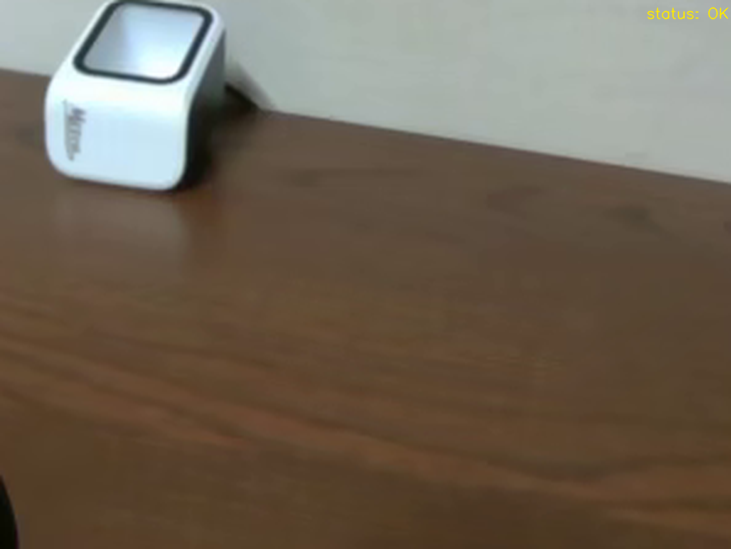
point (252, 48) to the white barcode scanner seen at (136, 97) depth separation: 5.2 inches
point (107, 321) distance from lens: 15.4 inches
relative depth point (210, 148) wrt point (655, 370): 6.6 inches
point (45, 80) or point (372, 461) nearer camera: point (372, 461)
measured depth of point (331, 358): 14.9 inches
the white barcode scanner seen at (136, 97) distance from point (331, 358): 8.0 inches
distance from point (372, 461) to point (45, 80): 18.0 inches
